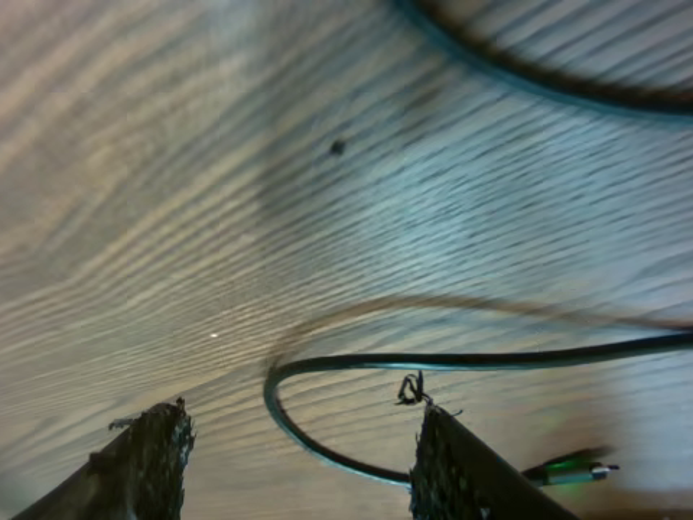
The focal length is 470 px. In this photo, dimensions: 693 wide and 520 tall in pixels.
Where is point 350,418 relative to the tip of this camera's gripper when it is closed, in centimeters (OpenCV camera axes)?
(0.9, 3.7, 11.7)

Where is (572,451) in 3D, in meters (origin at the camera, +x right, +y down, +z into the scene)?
(0.096, 0.082, 0.208)

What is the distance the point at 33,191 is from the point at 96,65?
0.05 meters

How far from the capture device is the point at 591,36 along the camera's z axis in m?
0.09

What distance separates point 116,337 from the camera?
187 millimetres

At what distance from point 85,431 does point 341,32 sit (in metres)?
0.28

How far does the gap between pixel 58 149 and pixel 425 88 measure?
0.319 feet

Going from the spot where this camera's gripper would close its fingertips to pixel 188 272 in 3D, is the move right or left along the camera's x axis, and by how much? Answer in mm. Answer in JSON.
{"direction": "left", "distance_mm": 44}

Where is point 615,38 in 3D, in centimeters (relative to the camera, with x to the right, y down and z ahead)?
(4.9, -4.1, 8.9)

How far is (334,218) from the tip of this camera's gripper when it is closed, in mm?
57

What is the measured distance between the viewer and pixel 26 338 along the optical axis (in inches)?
7.80

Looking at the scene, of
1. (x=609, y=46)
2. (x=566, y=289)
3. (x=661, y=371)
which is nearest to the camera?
(x=609, y=46)

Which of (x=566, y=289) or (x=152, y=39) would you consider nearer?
(x=152, y=39)

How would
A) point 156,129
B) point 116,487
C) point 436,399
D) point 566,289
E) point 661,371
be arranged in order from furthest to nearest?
point 436,399, point 661,371, point 566,289, point 156,129, point 116,487

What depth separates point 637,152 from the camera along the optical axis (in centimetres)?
10.5

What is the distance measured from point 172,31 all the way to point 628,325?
0.15 meters

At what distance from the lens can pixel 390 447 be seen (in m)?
0.23

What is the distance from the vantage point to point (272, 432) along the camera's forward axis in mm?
236

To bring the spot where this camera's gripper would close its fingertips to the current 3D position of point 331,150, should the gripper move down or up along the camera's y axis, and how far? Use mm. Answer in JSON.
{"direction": "up", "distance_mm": 61}

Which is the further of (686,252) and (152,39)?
(686,252)

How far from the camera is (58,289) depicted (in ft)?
0.55

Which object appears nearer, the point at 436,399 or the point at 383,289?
the point at 383,289

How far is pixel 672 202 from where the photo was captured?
0.11 meters

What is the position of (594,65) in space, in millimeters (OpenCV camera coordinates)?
(47, -37, 93)

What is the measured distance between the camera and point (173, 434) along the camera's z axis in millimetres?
80

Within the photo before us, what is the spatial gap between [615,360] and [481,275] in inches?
2.36

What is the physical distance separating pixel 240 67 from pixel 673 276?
0.400ft
